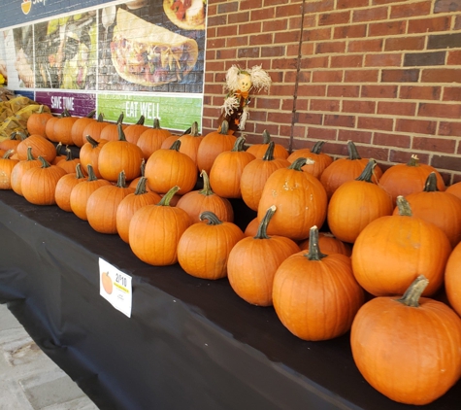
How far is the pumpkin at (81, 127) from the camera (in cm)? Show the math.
Edges: (94, 109), (78, 147)
Actual size ≈ 39.2 cm
Apparent size = √((94 - 78)² + (147 - 109)²) = 41 px
Focal length ≈ 400 px
Depth = focal length · actual size / apparent size = 400 · 39.2 / 41 = 382.4 cm
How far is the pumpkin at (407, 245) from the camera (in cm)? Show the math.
Edges: (352, 249), (451, 249)
Actual size ≈ 28.6 cm
Apparent size = 451 - 352 = 99 px
Depth = focal length · actual size / apparent size = 400 · 28.6 / 99 = 115.6 cm
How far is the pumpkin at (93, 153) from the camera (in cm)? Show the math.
Edges: (103, 140), (98, 178)
Actual size ≈ 26.1 cm
Apparent size = √((103 - 98)² + (178 - 140)²) = 38 px
Depth = focal length · actual size / apparent size = 400 · 26.1 / 38 = 274.7 cm
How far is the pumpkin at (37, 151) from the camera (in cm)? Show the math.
Edges: (16, 147), (56, 150)
Actual size ≈ 33.8 cm
Apparent size = √((56 - 16)² + (150 - 147)²) = 40 px
Depth = focal length · actual size / apparent size = 400 · 33.8 / 40 = 338.0 cm
